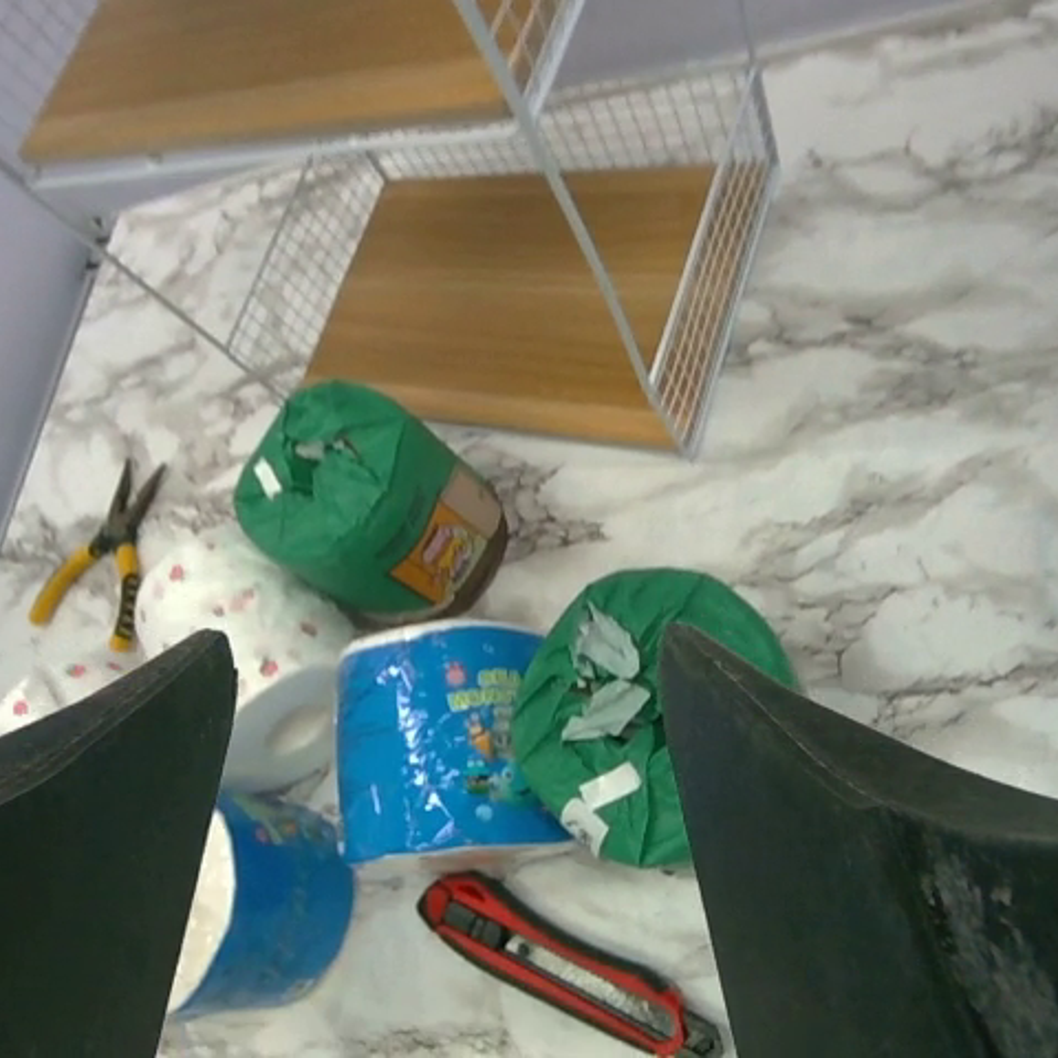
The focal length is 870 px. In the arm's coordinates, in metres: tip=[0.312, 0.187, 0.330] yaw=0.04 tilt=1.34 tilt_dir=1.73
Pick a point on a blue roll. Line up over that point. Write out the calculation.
Blue roll: pixel (292, 882)
Going straight down, the gripper lands at: (766, 829)
Offset right in the image ≈ -0.224 m
Offset up in the image ≈ -0.018 m
Image right, in the arm's axes = (cos(yaw), sin(yaw)) = (cos(0.04), sin(0.04)) = (0.999, 0.040)
Image up, in the arm's axes = (-sin(yaw), cos(yaw)) = (-0.040, 0.999)
Move = offset right · image right + offset up · image up = -0.224 · (0.999, 0.040) + (-0.018) · (-0.040, 0.999) = (-0.223, -0.027) m
New position = tip + move = (0.312, 0.187) + (-0.223, -0.027) = (0.089, 0.160) m
Distance to move = √((-0.223)² + (-0.027)²) = 0.225 m
Already lined up (within 0.02 m)? 0.225 ≥ 0.02, so no
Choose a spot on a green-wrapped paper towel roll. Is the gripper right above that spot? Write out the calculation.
Green-wrapped paper towel roll: pixel (351, 497)
Going straight down, the gripper lands at: (766, 829)
Offset right in the image ≈ -0.150 m
Offset up in the image ≈ 0.151 m
Image right, in the arm's axes = (cos(yaw), sin(yaw)) = (cos(0.04), sin(0.04)) = (0.999, 0.040)
Image up, in the arm's axes = (-sin(yaw), cos(yaw)) = (-0.040, 0.999)
Move = offset right · image right + offset up · image up = -0.150 · (0.999, 0.040) + 0.151 · (-0.040, 0.999) = (-0.156, 0.145) m
New position = tip + move = (0.312, 0.187) + (-0.156, 0.145) = (0.156, 0.332) m
Distance to move = √((-0.156)² + 0.145²) = 0.213 m
Lined up (within 0.02 m)? 0.213 ≥ 0.02, so no
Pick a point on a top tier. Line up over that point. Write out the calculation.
Top tier: pixel (166, 76)
Going straight down, the gripper lands at: (766, 829)
Offset right in the image ≈ -0.169 m
Offset up in the image ≈ 0.306 m
Image right, in the arm's axes = (cos(yaw), sin(yaw)) = (cos(0.04), sin(0.04)) = (0.999, 0.040)
Image up, in the arm's axes = (-sin(yaw), cos(yaw)) = (-0.040, 0.999)
Move = offset right · image right + offset up · image up = -0.169 · (0.999, 0.040) + 0.306 · (-0.040, 0.999) = (-0.181, 0.299) m
New position = tip + move = (0.312, 0.187) + (-0.181, 0.299) = (0.131, 0.486) m
Distance to move = √((-0.181)² + 0.299²) = 0.350 m
Already lined up (within 0.02 m)? 0.350 ≥ 0.02, so no
